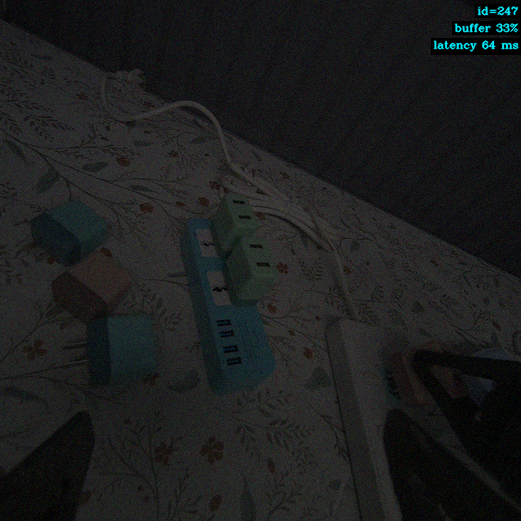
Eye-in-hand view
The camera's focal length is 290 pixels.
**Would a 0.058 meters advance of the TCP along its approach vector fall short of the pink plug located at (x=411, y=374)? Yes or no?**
Yes

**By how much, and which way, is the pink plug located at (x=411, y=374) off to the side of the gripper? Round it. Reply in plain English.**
The horizontal offset in the image from the tool tip to the pink plug located at (x=411, y=374) is 0.15 meters to the right.

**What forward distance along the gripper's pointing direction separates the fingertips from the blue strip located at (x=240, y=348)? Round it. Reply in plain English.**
In the gripper's forward direction, the gap from the tips to the blue strip located at (x=240, y=348) measures 0.12 meters.

